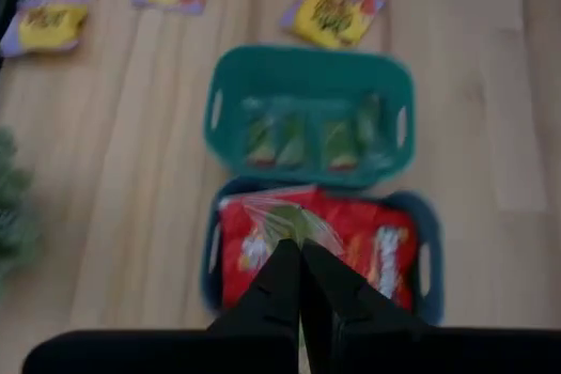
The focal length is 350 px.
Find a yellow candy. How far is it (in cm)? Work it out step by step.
Location: (51, 20)
Endpoints: (19, 27), (78, 27)
Apparent span = 78 - 19 = 59 px
Physical span ≈ 5.5 cm
Distance = focal length × physical span / apparent span = 350 × 5.5 / 59 = 32.6 cm
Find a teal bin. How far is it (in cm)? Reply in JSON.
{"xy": [317, 83], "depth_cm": 29.6}
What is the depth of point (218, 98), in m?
0.28
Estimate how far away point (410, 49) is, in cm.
33.7
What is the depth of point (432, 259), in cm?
22.9
